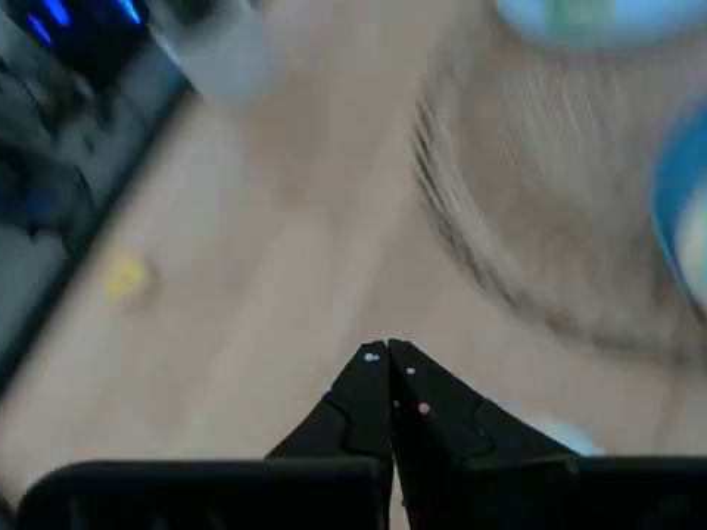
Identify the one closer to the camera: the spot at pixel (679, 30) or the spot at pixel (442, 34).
spot at pixel (679, 30)

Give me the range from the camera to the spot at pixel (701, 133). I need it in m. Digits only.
0.268

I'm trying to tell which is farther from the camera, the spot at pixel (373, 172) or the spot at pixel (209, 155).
spot at pixel (209, 155)

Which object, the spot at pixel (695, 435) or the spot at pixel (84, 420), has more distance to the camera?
spot at pixel (84, 420)

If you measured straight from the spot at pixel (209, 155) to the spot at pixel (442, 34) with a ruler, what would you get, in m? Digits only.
0.242

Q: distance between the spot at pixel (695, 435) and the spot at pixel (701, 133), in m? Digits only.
0.161

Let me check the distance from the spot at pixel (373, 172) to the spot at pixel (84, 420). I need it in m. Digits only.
0.322

